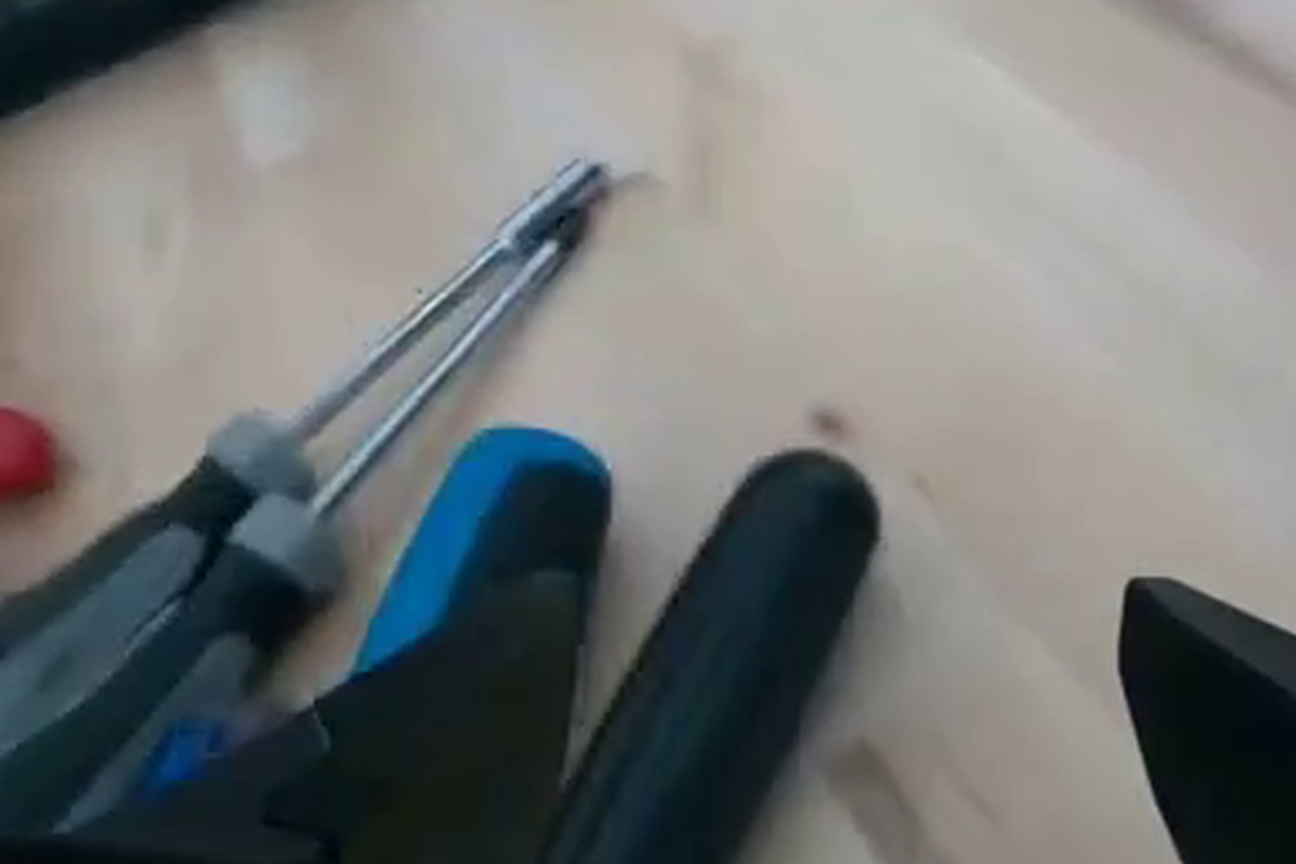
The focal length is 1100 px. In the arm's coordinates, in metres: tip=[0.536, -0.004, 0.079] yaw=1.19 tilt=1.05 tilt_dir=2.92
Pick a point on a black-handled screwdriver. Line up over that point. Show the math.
Black-handled screwdriver: at (683, 700)
Where the gripper would land: (945, 847)
Gap right in the image ≈ -0.035 m
Gap up in the image ≈ 0.016 m
Image right, in the arm's axes = (cos(yaw), sin(yaw)) = (cos(1.19), sin(1.19)) = (0.372, 0.928)
Image up, in the arm's axes = (-sin(yaw), cos(yaw)) = (-0.928, 0.372)
Move = gap right * image right + gap up * image up = -0.035 * (0.372, 0.928) + 0.016 * (-0.928, 0.372) = (-0.028, -0.027) m
Target = tip + move = (0.536, -0.004) + (-0.028, -0.027) = (0.508, -0.031) m
Length of the move = sqrt((-0.028)^2 + (-0.027)^2) = 0.039 m
Lined up already (within 0.02 m)? 0.039 >= 0.02, so no
